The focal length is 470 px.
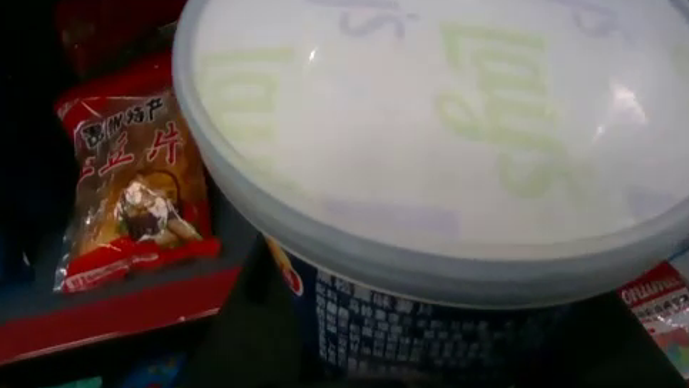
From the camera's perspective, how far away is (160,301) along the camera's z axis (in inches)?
17.95

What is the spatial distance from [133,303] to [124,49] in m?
0.33

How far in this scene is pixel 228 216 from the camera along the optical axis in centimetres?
49.9

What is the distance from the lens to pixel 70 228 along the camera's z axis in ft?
1.70

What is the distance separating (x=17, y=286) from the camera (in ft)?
1.80

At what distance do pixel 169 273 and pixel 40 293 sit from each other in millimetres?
168

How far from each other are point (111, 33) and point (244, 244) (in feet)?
1.15

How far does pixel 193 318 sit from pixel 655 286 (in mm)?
646

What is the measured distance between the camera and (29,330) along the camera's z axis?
0.49 m

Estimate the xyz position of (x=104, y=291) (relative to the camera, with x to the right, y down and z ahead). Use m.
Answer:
(-0.240, 0.098, 0.478)

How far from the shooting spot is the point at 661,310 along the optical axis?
0.64 m

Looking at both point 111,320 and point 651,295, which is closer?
point 111,320

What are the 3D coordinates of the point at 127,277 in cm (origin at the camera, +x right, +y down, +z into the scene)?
(-21.9, 8.5, 48.0)

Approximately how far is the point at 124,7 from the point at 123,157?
0.22 m

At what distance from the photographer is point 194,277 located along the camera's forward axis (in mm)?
446

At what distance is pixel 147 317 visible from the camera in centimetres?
46.1

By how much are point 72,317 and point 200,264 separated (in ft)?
0.48

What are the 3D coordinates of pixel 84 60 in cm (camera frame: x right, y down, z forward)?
(-33.6, -17.4, 60.8)

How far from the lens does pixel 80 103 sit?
0.55 meters
